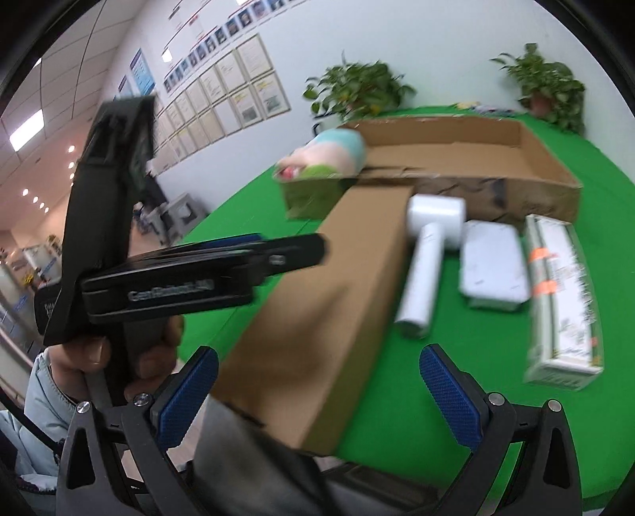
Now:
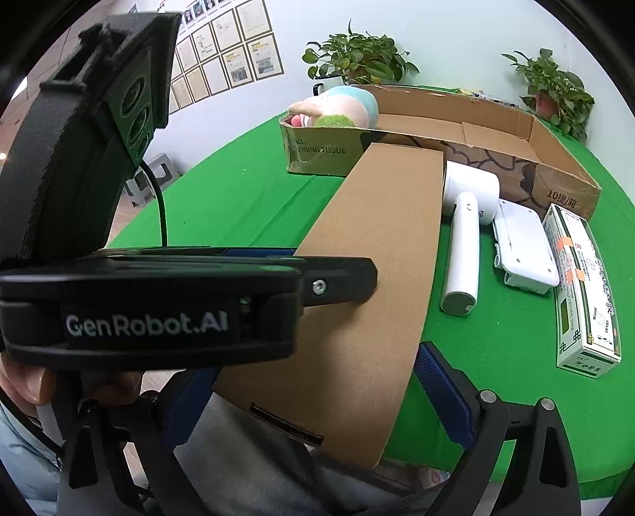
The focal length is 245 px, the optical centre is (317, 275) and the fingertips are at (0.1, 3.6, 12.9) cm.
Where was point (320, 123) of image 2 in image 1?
[305, 173]
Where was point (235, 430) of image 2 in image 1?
[249, 443]
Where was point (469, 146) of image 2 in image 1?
[433, 176]
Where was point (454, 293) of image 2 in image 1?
[401, 321]
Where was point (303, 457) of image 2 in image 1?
[313, 472]
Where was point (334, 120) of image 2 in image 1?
[318, 169]
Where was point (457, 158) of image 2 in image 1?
[427, 189]
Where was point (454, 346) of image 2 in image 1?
[408, 369]
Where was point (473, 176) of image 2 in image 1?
[437, 206]
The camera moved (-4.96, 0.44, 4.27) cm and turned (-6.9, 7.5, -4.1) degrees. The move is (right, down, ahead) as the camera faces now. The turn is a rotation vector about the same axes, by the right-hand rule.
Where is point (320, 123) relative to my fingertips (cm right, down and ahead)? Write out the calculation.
Same point in image 1: (305, 173)
Lens distortion: large, but it has little effect on this depth
Corrected for the turn = (305, 173) rotated by (6.9, -7.5, 4.1) degrees = (280, 133)
Disparity in x = 280 - 320 = -40 px
Pixels from centre = 280 - 317 = -37 px
Depth = (focal length * move right - pixels from centre * move ahead) / disparity = (245 * (-4.96) - (-37) * 4.27) / (-40) = (-1215.2 - (-157.99)) / (-40) = -1057.21 / (-40) = 26.4 cm
Right of the camera ~ 0.3 cm
Down from the camera ~ -19.0 cm
From the fingertips = (right, down, depth) - fingertips = (0.3, -19.0, 26.4) - (0.1, 3.6, 12.9) = (0.2, -22.6, 13.5) cm
Between the fingers? no
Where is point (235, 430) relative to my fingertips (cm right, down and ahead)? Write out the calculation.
Same point in image 1: (249, 443)
Lens distortion: too large to triangulate
Depth by eye ~ 24.1 cm
Right of the camera ~ -10.0 cm
Down from the camera ~ 18.8 cm
From the fingertips = (right, down, depth) - fingertips = (-10.0, 18.8, 24.1) - (0.1, 3.6, 12.9) = (-10.1, 15.2, 11.2) cm
Between the fingers? no
